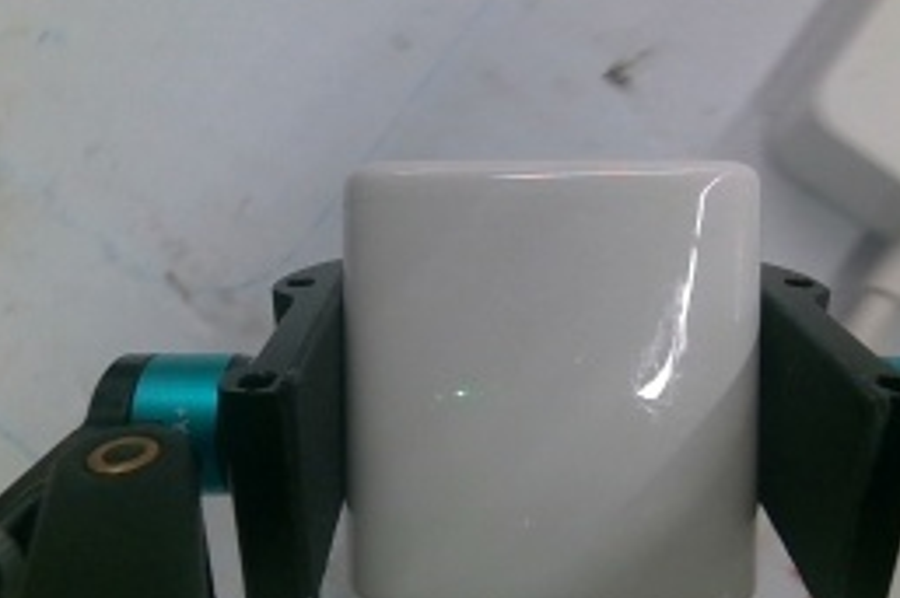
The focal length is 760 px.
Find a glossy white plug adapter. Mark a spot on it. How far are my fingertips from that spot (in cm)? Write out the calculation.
Where the fingertips would meet: at (537, 361), depth ≈ 11.4 cm
Glossy white plug adapter: at (551, 302), depth ≈ 8.8 cm
Ahead = object depth - fingertip depth = 8.8 - 11.4 = -2.6 cm
Right of the fingertips ≈ -0.1 cm
Down from the fingertips ≈ -0.8 cm
Straight-line distance = √(ahead² + right² + down²) = √((-2.6)² + (-0.1)² + (-0.8)²) = 2.7 cm
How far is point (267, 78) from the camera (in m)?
0.201
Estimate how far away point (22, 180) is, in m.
0.200
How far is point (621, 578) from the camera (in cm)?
8.8
